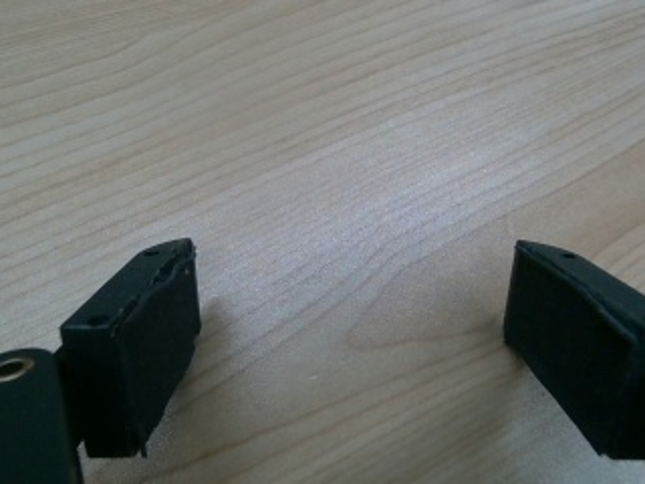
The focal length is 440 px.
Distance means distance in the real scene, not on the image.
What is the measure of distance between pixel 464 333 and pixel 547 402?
0.02m

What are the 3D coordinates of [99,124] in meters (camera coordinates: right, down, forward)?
(-0.069, -0.037, 0.133)

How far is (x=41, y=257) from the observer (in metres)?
0.11

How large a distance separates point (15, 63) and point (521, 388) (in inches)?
7.18

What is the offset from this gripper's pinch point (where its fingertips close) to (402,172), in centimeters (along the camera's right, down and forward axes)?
(1.7, -2.8, 1.4)

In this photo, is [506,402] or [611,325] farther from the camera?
[506,402]

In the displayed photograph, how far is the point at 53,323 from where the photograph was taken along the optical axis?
103 millimetres

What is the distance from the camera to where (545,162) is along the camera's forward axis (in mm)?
131

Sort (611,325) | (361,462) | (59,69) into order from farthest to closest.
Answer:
(59,69)
(361,462)
(611,325)

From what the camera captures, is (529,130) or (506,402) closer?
(506,402)

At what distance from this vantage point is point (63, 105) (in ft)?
0.45

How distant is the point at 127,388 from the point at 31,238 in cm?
7.4

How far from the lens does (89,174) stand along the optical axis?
0.12 meters

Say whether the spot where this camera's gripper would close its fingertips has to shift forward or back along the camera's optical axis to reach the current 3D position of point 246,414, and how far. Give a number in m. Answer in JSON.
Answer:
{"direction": "back", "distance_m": 0.019}

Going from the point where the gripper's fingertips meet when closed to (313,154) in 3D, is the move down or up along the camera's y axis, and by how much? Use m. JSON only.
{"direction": "up", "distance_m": 0.034}

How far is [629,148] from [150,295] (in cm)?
14.3

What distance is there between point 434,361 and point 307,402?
3.1 cm

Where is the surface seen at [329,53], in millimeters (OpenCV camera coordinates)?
(2, -66, 152)

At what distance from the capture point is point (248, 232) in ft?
0.38

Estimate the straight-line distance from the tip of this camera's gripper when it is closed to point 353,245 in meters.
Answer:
0.007

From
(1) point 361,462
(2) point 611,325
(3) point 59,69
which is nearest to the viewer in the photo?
(2) point 611,325

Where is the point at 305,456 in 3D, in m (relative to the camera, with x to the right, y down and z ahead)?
(-0.004, 0.045, 0.091)

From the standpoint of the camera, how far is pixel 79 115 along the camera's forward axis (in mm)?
134

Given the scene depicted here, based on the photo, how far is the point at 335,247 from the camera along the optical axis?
115 mm

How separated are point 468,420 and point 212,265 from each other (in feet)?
0.23

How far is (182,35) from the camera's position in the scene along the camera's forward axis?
15.4cm
